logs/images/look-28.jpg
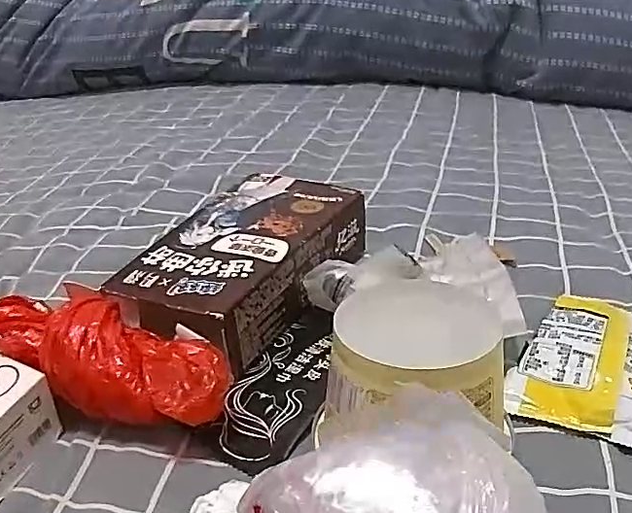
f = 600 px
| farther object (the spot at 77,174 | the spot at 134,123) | spot at 134,123 |
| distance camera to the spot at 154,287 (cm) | 30.5 |
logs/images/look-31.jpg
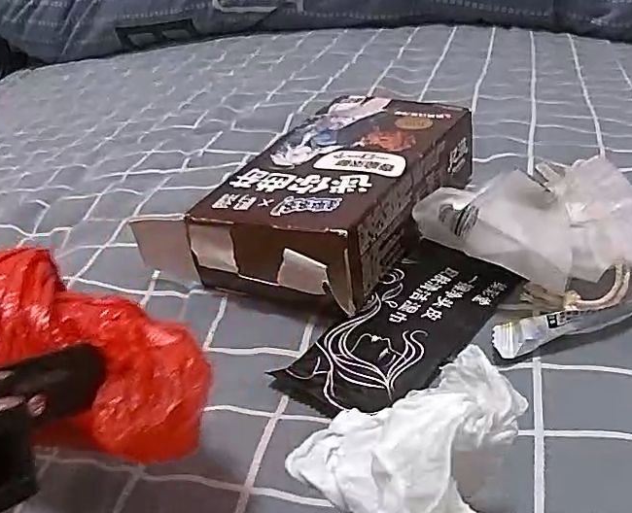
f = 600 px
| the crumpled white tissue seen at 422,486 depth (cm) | 9.7 |
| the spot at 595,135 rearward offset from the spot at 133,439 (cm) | 26.4 |
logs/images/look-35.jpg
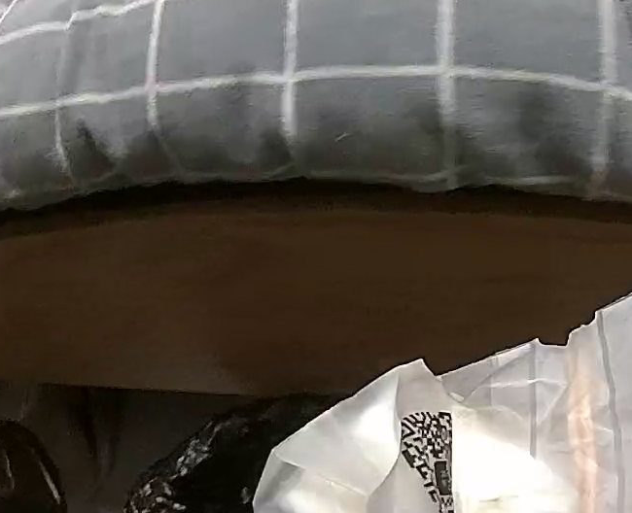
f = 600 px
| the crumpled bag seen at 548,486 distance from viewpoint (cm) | 11.1 |
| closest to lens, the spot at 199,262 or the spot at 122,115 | spot at 122,115 |
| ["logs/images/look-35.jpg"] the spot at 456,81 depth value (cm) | 16.9 |
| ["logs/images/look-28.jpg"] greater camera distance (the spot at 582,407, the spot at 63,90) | spot at 63,90 |
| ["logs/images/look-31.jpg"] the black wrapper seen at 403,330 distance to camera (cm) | 24.3 |
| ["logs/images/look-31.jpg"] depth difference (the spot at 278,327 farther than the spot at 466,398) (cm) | 15.8 |
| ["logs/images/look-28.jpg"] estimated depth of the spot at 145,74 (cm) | 93.6 |
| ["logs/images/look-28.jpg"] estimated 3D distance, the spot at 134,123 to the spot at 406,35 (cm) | 37.7 |
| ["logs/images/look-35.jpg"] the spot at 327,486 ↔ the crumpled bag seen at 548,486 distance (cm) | 4.7 |
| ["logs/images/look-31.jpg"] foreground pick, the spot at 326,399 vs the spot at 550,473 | spot at 550,473 |
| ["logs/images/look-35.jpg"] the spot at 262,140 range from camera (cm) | 19.4 |
